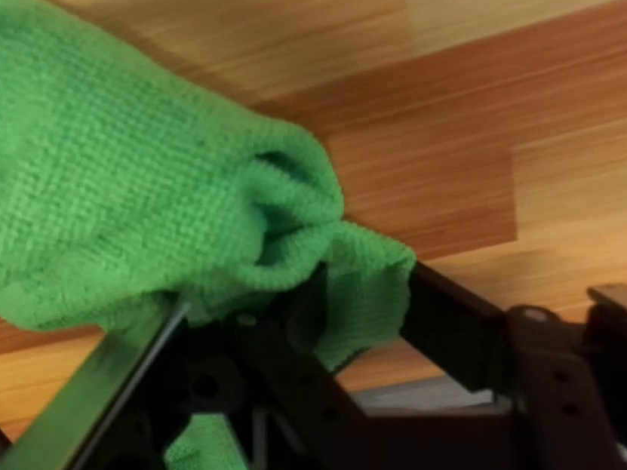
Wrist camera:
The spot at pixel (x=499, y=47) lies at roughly 13.3 centimeters from the camera.
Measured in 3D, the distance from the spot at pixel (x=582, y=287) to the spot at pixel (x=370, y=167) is 7.8 centimeters.
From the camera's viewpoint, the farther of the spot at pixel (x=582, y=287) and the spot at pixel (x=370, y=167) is the spot at pixel (x=582, y=287).
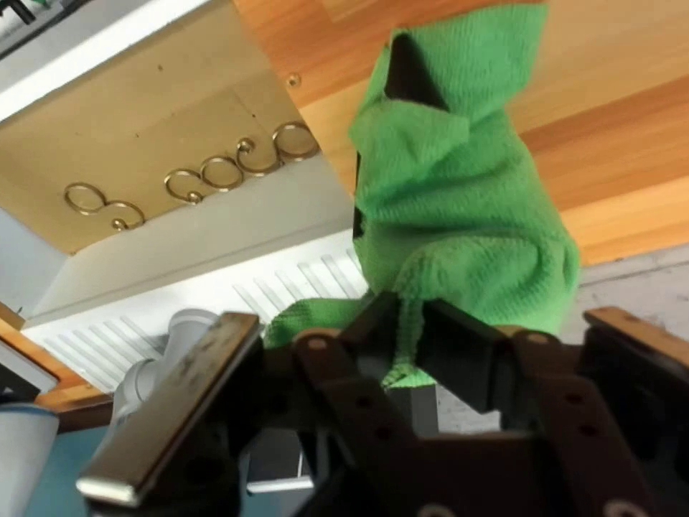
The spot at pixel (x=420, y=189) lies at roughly 18.9 centimeters from the camera.
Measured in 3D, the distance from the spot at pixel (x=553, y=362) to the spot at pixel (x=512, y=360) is 0.9 centimeters.
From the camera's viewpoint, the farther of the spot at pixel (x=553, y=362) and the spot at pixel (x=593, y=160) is the spot at pixel (x=593, y=160).
